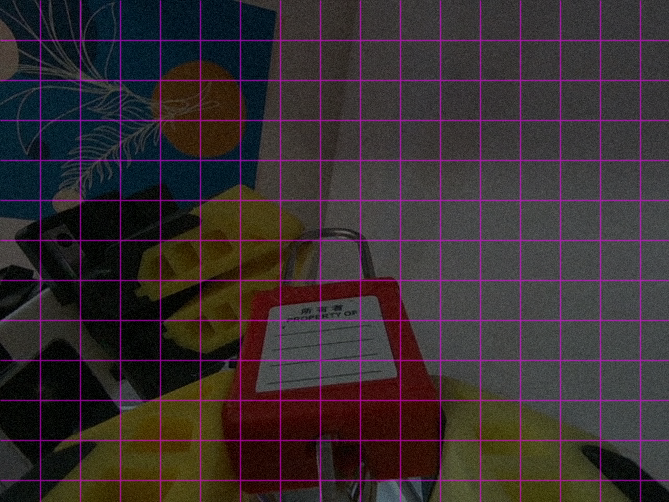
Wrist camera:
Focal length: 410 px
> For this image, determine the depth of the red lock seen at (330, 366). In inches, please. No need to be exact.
approx. 3 in
